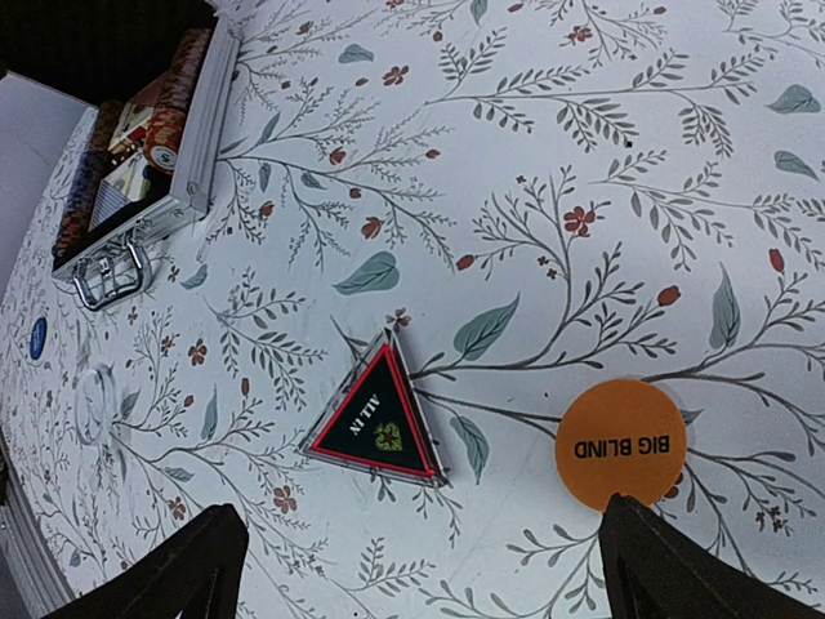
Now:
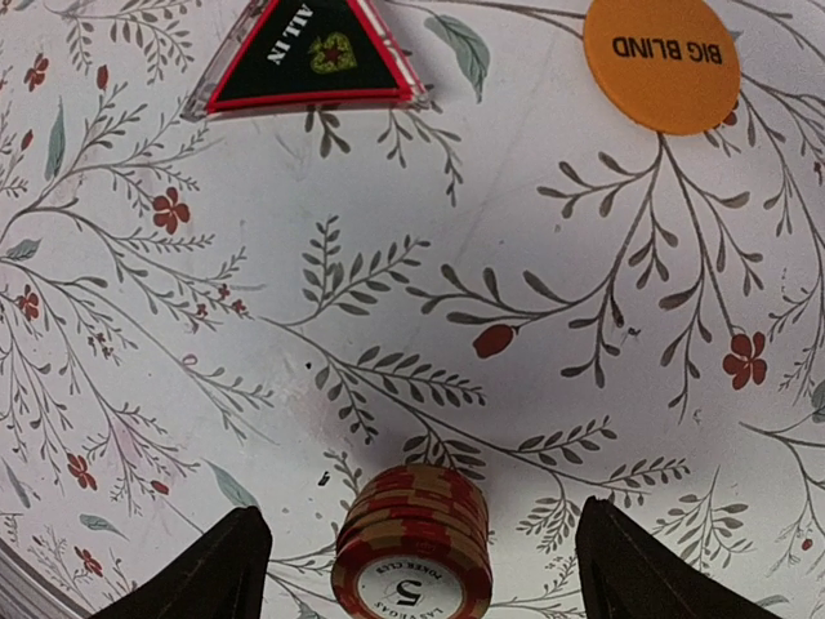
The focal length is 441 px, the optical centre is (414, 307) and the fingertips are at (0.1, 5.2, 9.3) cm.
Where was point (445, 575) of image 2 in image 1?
out of view
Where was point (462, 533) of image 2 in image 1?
out of view
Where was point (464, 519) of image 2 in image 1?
out of view
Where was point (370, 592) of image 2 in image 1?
out of view
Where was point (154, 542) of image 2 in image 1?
out of view
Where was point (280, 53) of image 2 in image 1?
[357, 427]
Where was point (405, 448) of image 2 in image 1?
out of view
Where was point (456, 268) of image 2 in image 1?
[449, 584]
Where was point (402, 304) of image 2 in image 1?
[415, 596]
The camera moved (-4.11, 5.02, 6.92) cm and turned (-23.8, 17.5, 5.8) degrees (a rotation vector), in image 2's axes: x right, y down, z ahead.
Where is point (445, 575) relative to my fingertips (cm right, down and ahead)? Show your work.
Match in image 1: out of view, so can't triangulate
Estimated depth ≈ 8.9 cm
Right of the camera ≈ 0.7 cm
Down from the camera ≈ 6.2 cm
Offset = (right, down, depth) − fingertips = (0.7, 6.2, 8.9) − (0.1, 5.2, 9.3) = (0.6, 1.0, -0.4) cm
Between the fingers? yes
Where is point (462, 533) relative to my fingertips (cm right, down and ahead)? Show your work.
Match in image 1: out of view, so can't triangulate
Estimated depth ≈ 9.4 cm
Right of the camera ≈ 1.1 cm
Down from the camera ≈ 5.3 cm
Offset = (right, down, depth) − fingertips = (1.1, 5.3, 9.4) − (0.1, 5.2, 9.3) = (1.0, 0.1, 0.1) cm
Between the fingers? yes
